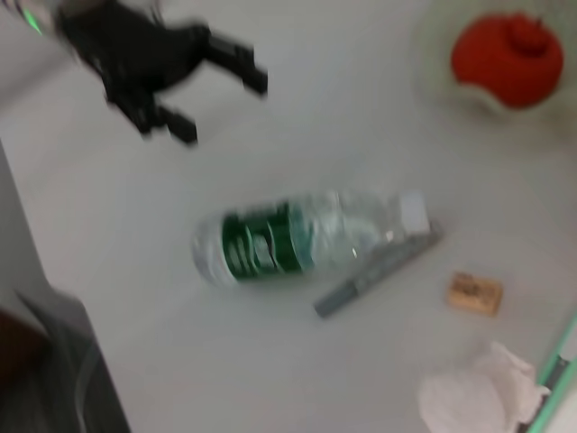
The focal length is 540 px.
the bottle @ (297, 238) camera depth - 38.0 centimetres
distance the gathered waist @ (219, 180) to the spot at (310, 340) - no gathered waist in this image
